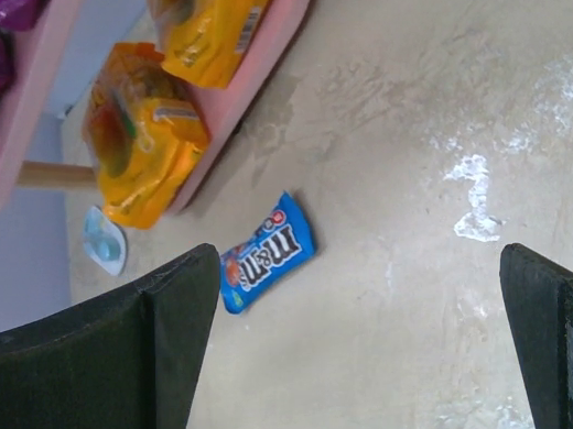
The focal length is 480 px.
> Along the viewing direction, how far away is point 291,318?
17.2 inches.
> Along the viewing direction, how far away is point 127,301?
4.0 inches.
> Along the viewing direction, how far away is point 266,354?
18.2 inches.
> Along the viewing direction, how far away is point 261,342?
18.5 inches.
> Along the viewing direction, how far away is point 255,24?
16.7 inches.
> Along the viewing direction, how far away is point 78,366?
3.2 inches.
